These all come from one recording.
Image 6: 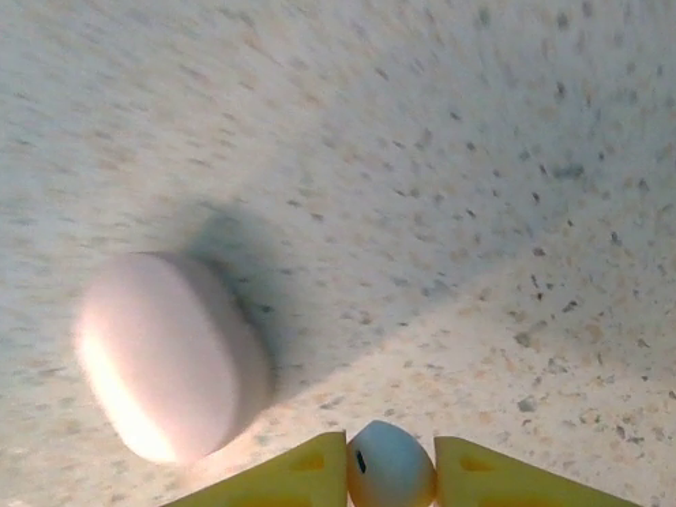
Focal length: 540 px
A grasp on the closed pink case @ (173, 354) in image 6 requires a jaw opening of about 4.5 centimetres.
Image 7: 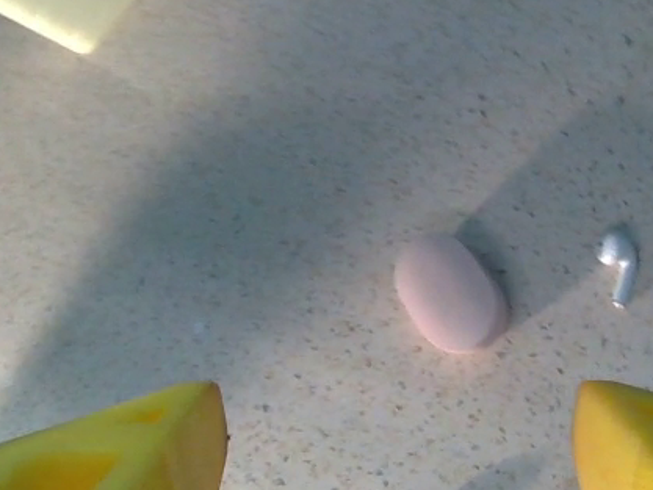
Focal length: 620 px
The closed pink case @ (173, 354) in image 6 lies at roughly 13.7 centimetres from the camera.
